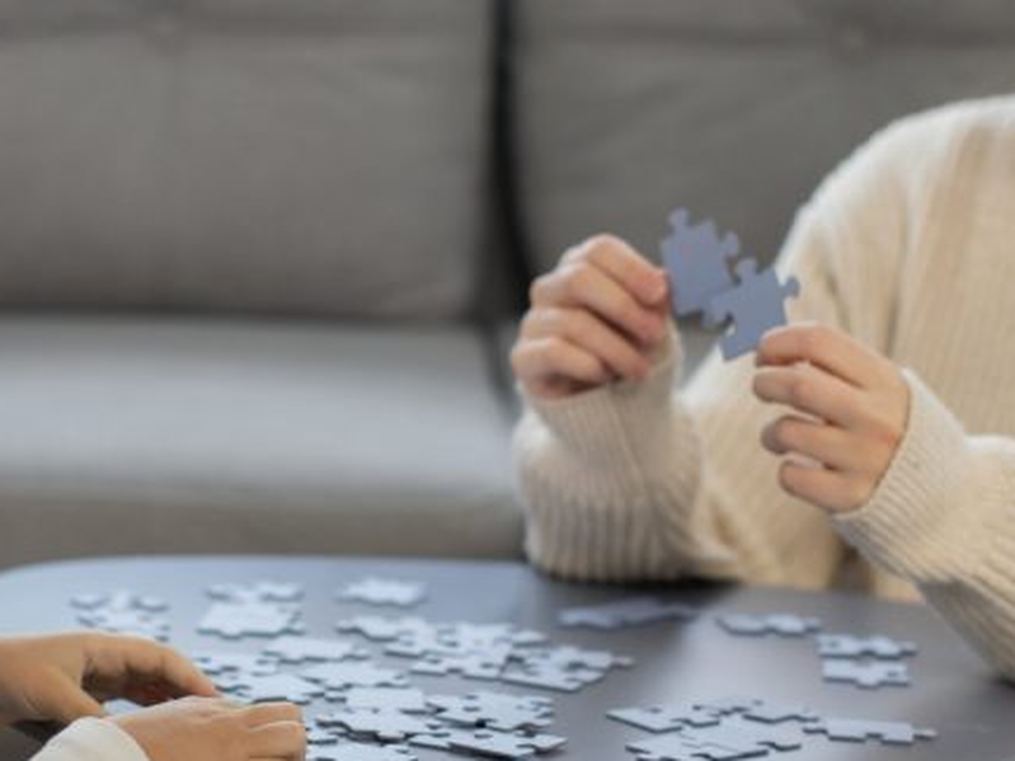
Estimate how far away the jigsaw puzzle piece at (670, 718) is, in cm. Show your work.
Edge pixels: (608, 717), (719, 717)
True span ≈ 5.7 cm
Span in pixels = 719 - 608 = 111 px
Focal length ≈ 2580 px
Distance = focal length * true span / span in pixels = 2580 * 5.7 / 111 = 132.5 cm
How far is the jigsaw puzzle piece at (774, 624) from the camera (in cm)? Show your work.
Edge pixels: (719, 625), (818, 627)
True span ≈ 5.8 cm
Span in pixels = sqrt((818 - 719)^2 + (627 - 625)^2) = 99 px
Distance = focal length * true span / span in pixels = 2580 * 5.8 / 99 = 151.2 cm
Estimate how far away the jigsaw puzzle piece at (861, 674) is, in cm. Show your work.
Edge pixels: (821, 673), (911, 676)
True span ≈ 5.0 cm
Span in pixels = sqrt((911 - 821)^2 + (676 - 673)^2) = 90 px
Distance = focal length * true span / span in pixels = 2580 * 5.0 / 90 = 143.3 cm
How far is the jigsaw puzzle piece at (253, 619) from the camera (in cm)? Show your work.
Edge pixels: (199, 621), (296, 621)
True span ≈ 5.6 cm
Span in pixels = 296 - 199 = 97 px
Distance = focal length * true span / span in pixels = 2580 * 5.6 / 97 = 148.9 cm
